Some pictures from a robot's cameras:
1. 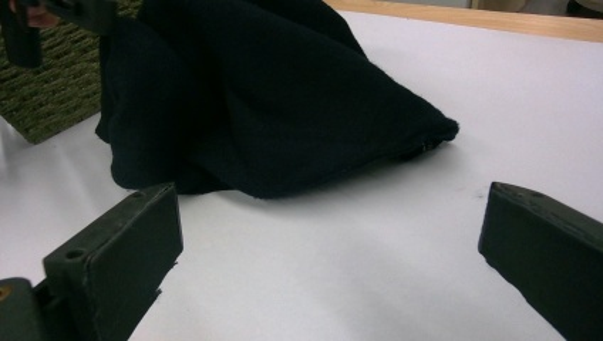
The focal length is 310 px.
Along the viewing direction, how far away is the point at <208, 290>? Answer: 7.4 in.
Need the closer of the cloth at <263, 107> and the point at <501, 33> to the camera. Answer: The cloth at <263, 107>.
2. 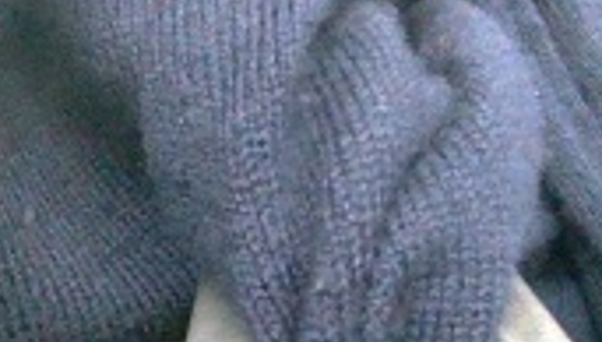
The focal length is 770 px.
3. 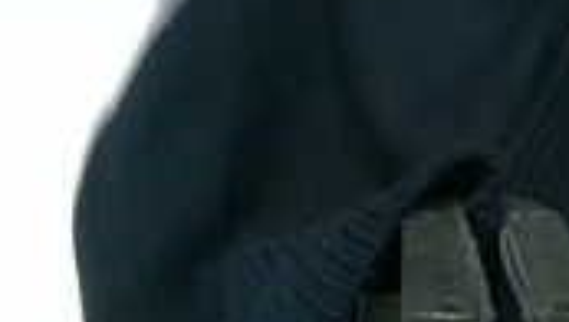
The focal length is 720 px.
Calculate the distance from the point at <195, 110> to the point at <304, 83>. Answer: 1.2 in.
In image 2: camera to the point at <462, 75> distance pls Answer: 3.8 in.
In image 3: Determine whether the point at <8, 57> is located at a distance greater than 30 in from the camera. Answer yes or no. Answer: No.
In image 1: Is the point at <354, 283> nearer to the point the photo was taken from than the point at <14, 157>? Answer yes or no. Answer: Yes.
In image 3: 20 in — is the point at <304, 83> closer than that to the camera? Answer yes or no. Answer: Yes.
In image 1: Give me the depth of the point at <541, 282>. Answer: 2.7 in.
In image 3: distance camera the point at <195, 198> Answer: 7.6 in.
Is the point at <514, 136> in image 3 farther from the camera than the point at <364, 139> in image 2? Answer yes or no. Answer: Yes.
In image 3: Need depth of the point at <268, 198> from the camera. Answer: 7.6 in.
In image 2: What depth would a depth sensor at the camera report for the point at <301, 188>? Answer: 3.4 in.
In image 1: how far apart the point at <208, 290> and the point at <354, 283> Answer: 3.5 in.
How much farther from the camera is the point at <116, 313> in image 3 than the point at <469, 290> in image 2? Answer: 4.0 in.
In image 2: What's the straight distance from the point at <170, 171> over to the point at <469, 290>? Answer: 1.4 in.
